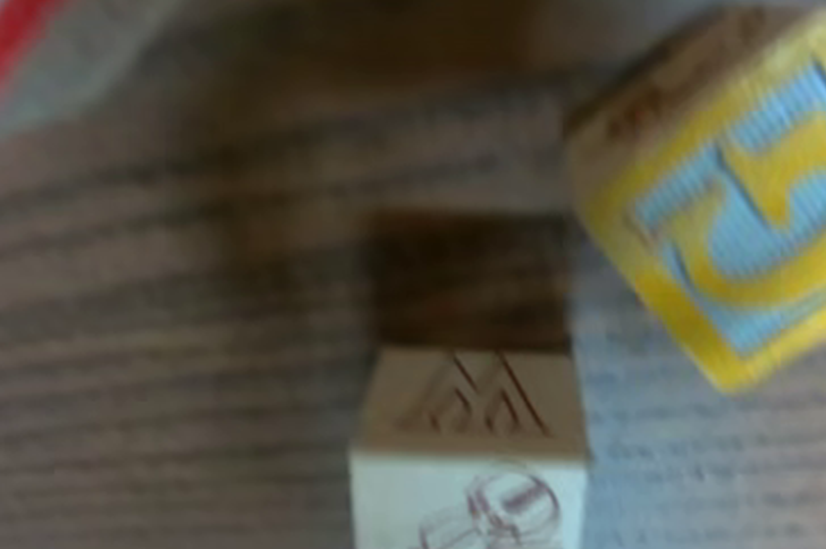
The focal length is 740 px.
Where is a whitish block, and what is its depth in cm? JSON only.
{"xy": [468, 457], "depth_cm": 9.2}
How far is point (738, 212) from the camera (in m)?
0.075
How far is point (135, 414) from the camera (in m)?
0.127
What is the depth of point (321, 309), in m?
0.116
